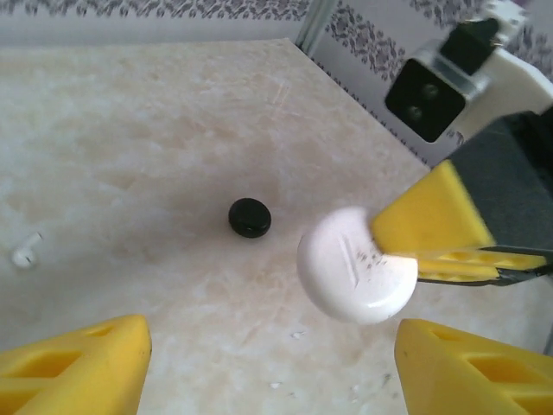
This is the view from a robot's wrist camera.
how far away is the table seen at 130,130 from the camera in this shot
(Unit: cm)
~41.5 centimetres.
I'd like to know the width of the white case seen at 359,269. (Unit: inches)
~1.3 inches.
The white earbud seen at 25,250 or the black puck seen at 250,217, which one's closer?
The white earbud.
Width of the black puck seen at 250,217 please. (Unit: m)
~0.048 metres.
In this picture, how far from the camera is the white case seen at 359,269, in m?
~0.132 metres.
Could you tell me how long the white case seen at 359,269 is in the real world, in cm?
~4.7 centimetres.
